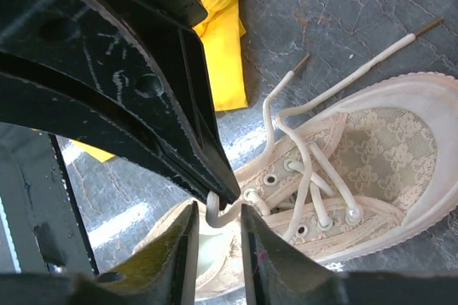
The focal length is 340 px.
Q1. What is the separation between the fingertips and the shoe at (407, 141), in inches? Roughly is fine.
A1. 5

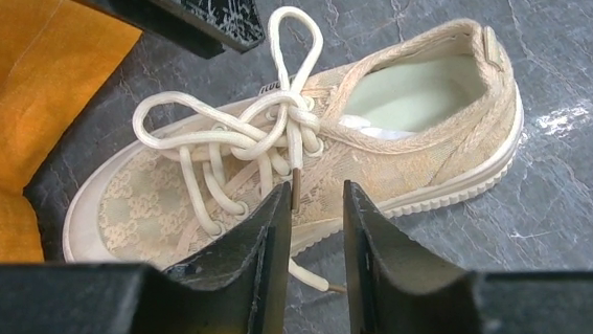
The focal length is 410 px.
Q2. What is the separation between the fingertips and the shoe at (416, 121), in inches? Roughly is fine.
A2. 3

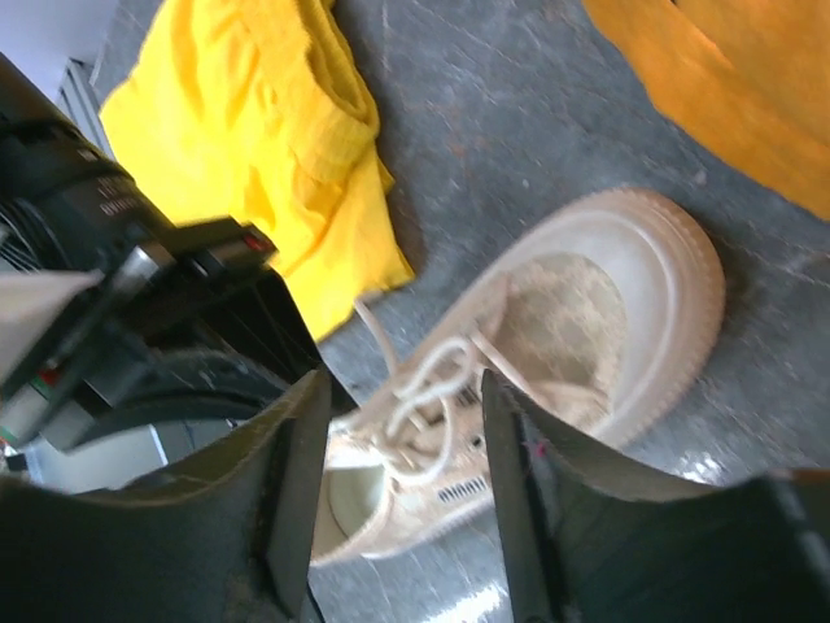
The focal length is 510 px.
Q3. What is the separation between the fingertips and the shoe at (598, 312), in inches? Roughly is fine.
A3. 4

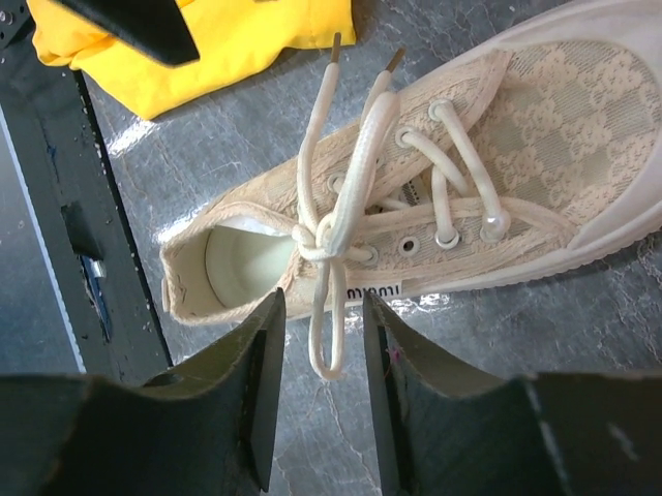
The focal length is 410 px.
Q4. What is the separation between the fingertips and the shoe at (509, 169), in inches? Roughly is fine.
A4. 4

